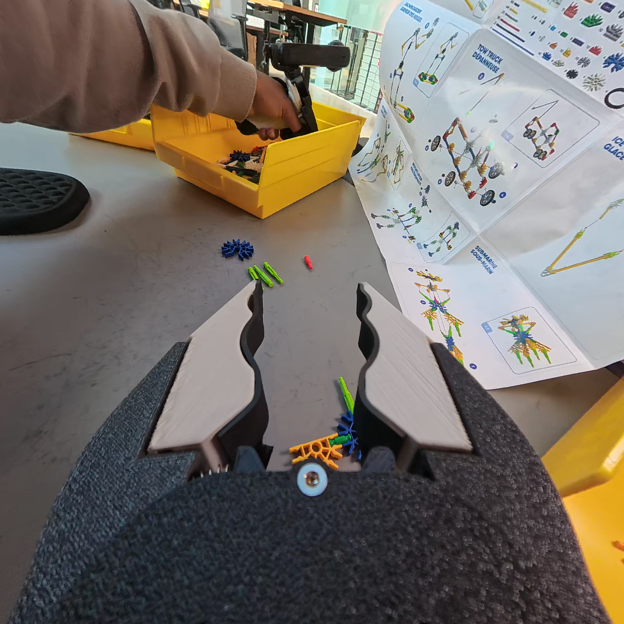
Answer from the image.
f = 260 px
Which is the far one, the spot at pixel x=300, y=11 or the spot at pixel x=541, y=144?
a) the spot at pixel x=541, y=144 b) the spot at pixel x=300, y=11
b
How far away does the spot at pixel x=572, y=265 sit from the point where this was shot?
a) 26.0 cm b) 12.1 cm
a
What's the range from the camera to the spot at pixel x=10, y=187?
a) 31.1 cm b) 15.4 cm
a
How far does the spot at pixel x=294, y=450 lie from the point of view of this shot?
a) 18.3 cm b) 8.4 cm
a
Which of the spot at pixel x=405, y=169 and the spot at pixel x=558, y=464 is at the greater distance from the camera?
a) the spot at pixel x=558, y=464 b) the spot at pixel x=405, y=169
b
How far would I have to move to get from the spot at pixel x=405, y=169 to the spot at pixel x=300, y=11 in a straight line?
a) 152.6 cm b) 310.7 cm c) 632.6 cm
b
